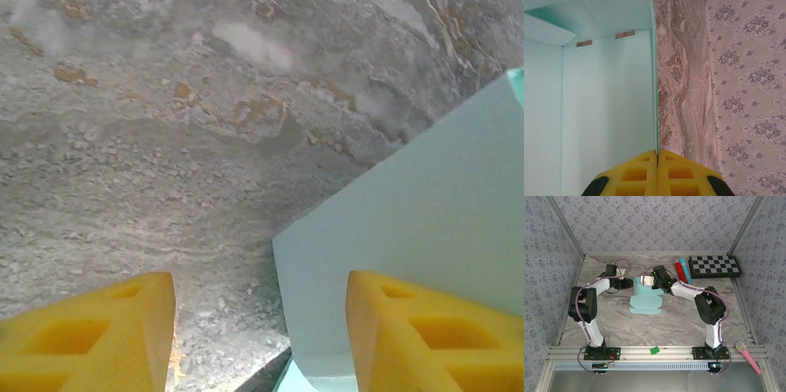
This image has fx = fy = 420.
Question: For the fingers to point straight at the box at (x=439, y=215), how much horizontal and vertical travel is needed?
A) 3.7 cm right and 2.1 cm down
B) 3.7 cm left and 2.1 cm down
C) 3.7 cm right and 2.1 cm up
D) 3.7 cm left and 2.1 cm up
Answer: C) 3.7 cm right and 2.1 cm up

